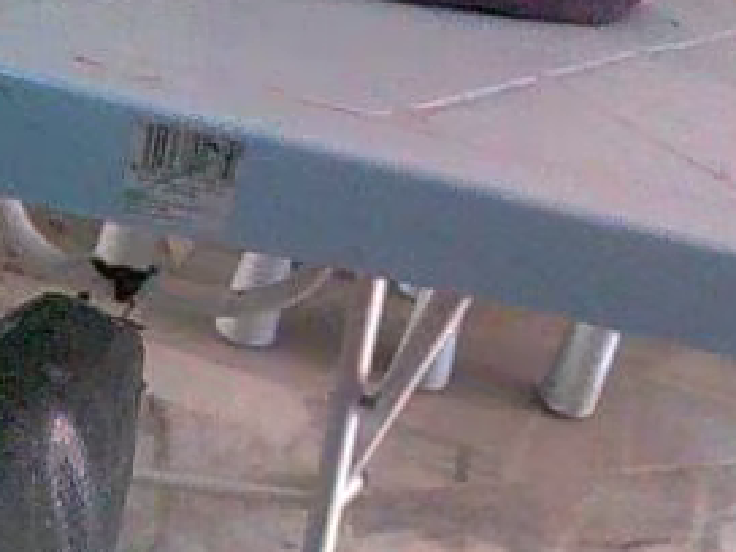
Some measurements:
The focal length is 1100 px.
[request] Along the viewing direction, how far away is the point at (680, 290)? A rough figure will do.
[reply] about 13 in
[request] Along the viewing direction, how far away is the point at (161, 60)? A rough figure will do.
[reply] about 13 in
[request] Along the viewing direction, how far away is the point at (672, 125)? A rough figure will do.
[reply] about 16 in
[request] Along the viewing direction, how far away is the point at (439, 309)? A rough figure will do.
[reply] about 31 in
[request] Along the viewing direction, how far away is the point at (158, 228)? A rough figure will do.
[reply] about 12 in
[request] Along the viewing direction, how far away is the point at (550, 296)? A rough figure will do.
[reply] about 13 in
